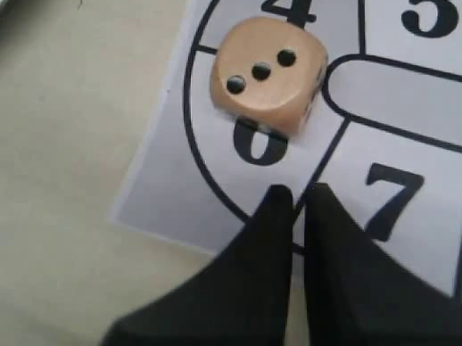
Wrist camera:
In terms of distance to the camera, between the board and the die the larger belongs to the board.
